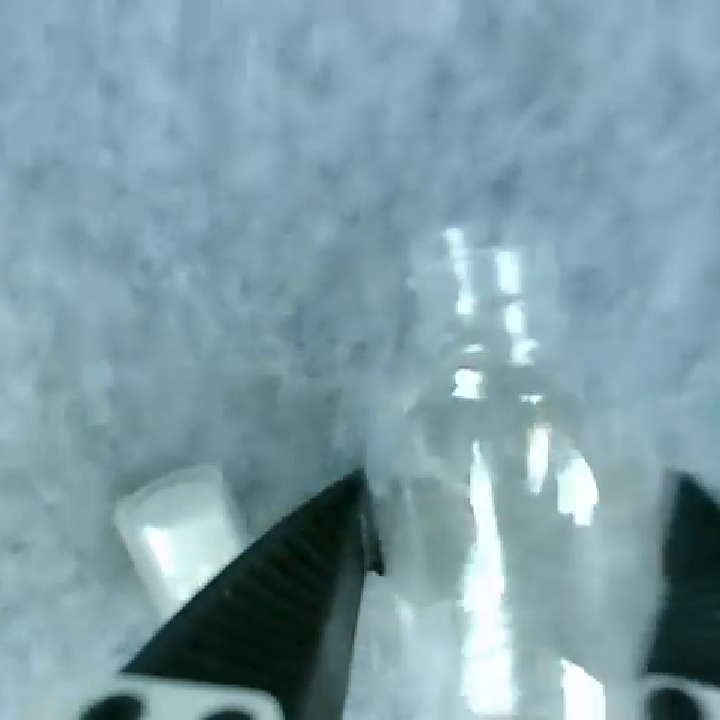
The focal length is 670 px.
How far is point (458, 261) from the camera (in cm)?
10.5
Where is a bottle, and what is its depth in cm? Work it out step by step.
Location: (488, 486)
Edges: (369, 466), (598, 480)
Apparent size = sqrt((598 - 369)^2 + (480 - 466)^2) = 229 px
True size ≈ 4.1 cm
Depth = focal length * true size / apparent size = 670 * 4.1 / 229 = 12.0 cm
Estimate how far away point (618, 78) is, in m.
0.095
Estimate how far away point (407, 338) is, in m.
0.110
